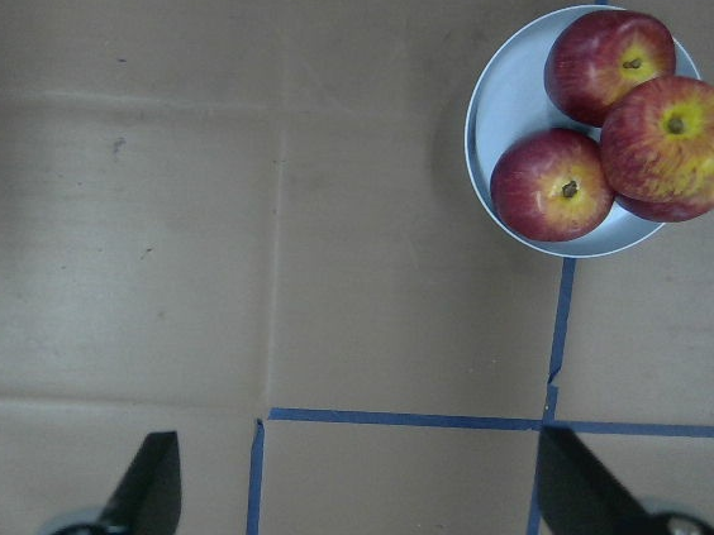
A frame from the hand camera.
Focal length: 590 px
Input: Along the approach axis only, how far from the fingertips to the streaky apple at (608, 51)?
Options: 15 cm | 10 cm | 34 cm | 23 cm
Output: 23 cm
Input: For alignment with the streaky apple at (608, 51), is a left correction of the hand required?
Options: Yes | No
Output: No
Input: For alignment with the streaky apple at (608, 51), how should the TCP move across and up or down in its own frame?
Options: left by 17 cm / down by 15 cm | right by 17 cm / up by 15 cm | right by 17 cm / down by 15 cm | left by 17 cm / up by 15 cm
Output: right by 17 cm / up by 15 cm
